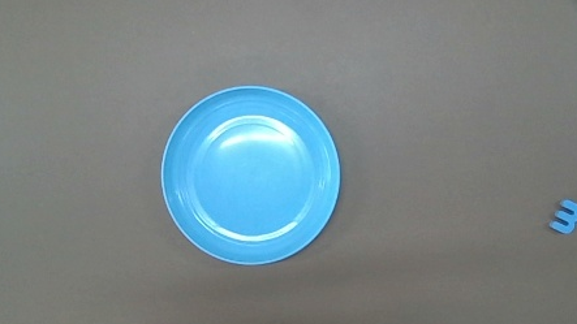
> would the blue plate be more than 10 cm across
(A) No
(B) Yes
(B) Yes
